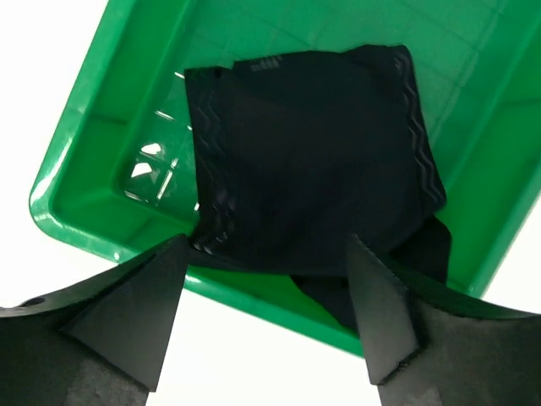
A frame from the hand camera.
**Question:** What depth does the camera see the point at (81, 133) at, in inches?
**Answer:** Approx. 6.0 inches.

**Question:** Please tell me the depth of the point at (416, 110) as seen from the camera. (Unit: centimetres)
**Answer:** Approx. 20.2 centimetres.

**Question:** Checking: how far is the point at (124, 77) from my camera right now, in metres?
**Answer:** Approx. 0.168 metres.

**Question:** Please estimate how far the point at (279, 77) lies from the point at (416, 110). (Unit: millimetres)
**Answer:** Approx. 87 millimetres.

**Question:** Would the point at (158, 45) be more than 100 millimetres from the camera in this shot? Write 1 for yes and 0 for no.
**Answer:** 1

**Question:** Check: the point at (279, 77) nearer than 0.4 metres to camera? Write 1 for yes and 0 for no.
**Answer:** 1

